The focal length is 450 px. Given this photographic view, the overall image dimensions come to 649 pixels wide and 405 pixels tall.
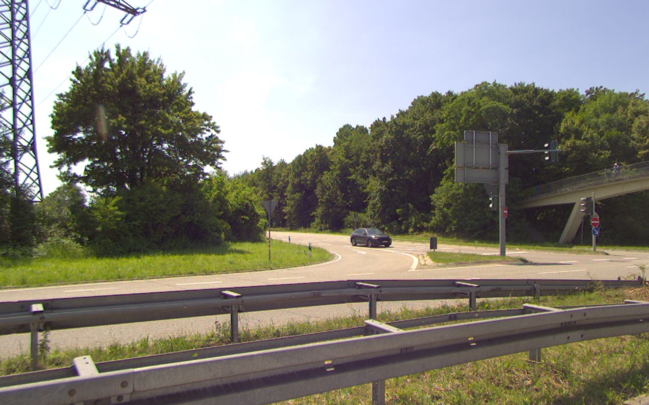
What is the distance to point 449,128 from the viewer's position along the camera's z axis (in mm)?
54582

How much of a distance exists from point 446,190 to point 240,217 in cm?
2838

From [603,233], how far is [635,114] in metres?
17.4

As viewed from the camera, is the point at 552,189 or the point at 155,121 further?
the point at 552,189

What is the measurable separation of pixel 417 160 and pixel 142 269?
182 ft

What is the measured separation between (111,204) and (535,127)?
5435 cm

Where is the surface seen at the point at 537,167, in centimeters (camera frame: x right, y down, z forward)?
(2689, -425, 5836)

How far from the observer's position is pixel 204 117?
28.8 metres

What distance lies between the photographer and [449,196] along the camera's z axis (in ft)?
183

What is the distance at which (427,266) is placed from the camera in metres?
17.8

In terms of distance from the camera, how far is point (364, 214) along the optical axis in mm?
77465

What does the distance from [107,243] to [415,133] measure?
5087 cm

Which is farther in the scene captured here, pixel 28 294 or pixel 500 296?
pixel 28 294

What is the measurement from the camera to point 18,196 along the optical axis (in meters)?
20.4

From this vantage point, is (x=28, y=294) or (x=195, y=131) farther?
(x=195, y=131)

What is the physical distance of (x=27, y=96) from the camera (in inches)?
1041

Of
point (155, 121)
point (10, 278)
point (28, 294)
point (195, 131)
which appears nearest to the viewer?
point (28, 294)

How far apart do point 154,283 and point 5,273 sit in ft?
15.6

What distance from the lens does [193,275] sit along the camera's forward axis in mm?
14391

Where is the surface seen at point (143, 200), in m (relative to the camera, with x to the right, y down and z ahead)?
(-9.06, -0.11, 22.17)

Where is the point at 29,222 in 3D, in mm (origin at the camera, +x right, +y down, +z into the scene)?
(-13537, 868, 20067)

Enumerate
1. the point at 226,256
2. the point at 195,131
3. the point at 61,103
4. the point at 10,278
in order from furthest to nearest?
the point at 195,131 > the point at 61,103 > the point at 226,256 > the point at 10,278

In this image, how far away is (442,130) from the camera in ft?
178
